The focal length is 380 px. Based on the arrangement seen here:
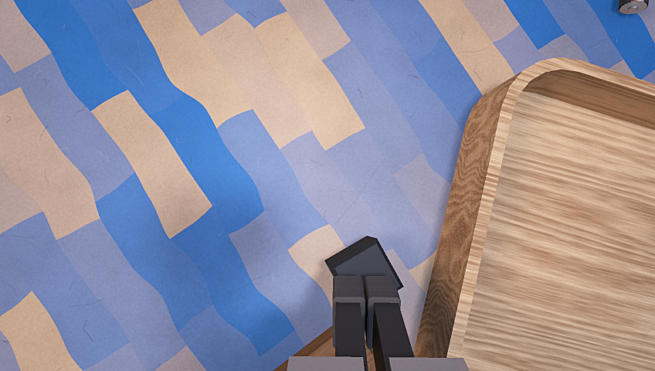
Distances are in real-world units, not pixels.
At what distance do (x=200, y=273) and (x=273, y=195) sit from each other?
0.133 feet

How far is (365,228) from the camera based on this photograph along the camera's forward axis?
152mm

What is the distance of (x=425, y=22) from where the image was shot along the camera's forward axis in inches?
6.38

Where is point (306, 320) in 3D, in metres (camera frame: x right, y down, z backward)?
(-0.008, 0.053, -0.147)

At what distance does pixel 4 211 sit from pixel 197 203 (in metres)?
0.069

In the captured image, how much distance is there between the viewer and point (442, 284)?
14.1 centimetres

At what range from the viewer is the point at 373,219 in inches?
6.02

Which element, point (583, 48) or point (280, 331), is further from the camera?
point (583, 48)

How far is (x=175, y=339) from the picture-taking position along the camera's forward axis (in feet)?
0.464

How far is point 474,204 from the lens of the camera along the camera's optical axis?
134 mm

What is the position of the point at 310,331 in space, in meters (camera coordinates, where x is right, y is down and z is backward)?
(-0.007, 0.057, -0.147)

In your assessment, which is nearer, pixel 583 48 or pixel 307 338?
pixel 307 338

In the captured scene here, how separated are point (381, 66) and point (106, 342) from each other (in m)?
0.151

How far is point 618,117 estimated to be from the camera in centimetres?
16.4

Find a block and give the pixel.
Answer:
(363, 261)

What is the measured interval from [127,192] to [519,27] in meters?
0.178

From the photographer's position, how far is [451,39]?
16.3 centimetres
